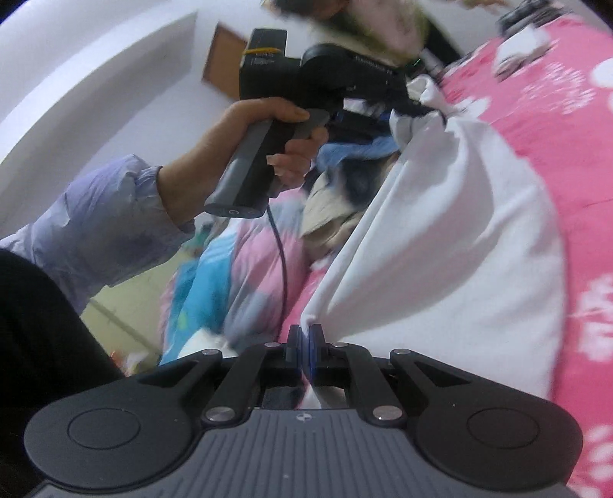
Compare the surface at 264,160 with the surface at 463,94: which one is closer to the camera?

surface at 264,160

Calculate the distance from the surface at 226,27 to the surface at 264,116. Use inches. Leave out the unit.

93.7

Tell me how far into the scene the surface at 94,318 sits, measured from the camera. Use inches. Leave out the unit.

59.5

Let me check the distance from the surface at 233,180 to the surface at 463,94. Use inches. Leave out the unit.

28.3

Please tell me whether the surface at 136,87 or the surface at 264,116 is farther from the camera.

surface at 136,87

